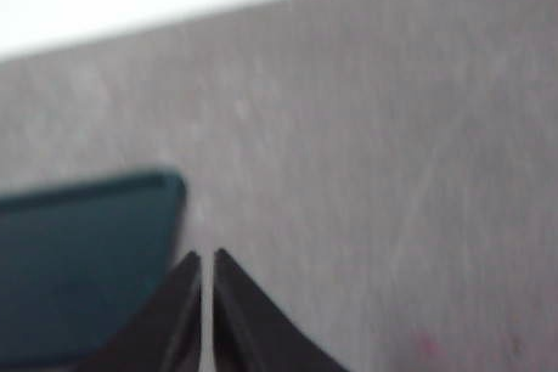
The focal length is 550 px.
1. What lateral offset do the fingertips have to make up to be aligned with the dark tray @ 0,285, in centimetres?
14 left
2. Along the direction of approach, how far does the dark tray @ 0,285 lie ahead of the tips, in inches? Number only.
8
